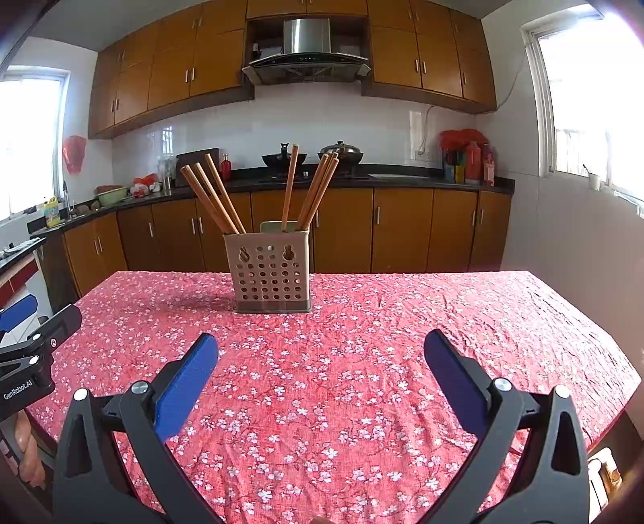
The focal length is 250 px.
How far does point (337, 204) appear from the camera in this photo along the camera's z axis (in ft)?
4.886

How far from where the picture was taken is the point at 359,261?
5.392ft

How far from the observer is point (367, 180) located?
1.471 metres

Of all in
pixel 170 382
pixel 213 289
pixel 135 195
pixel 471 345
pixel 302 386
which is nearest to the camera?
pixel 170 382

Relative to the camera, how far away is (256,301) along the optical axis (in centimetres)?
41.0

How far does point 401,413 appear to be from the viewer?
22.4 cm

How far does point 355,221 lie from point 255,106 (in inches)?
50.91

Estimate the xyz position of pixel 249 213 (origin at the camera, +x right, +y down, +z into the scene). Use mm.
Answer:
(-445, -301, 1486)

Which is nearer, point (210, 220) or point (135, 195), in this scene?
point (210, 220)

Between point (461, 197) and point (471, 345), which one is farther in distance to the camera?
point (461, 197)

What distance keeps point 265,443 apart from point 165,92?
84.79 inches

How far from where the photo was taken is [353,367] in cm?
29.6

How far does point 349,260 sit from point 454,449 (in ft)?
4.871

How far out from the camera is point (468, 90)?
135.8 centimetres

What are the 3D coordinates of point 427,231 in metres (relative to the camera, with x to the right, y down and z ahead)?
(0.720, -0.205, 1.573)

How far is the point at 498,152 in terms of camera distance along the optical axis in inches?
60.96

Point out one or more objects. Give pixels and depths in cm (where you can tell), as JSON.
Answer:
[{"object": "red cloth", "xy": [362, 363], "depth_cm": 30.3}, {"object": "single stick", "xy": [290, 186]}]

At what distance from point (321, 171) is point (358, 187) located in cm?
121.7
